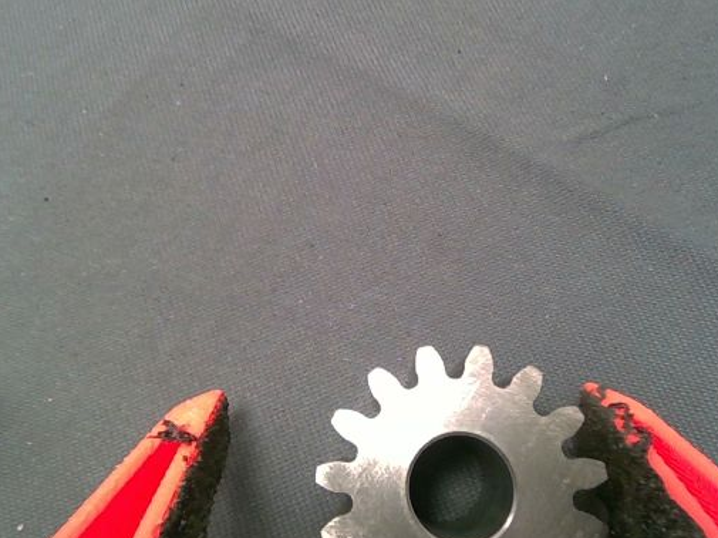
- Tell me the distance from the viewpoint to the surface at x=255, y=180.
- 12.3 cm
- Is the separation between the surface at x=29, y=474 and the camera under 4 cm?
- nope
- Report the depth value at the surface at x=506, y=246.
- 11.6 cm
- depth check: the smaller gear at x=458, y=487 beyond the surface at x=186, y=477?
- yep
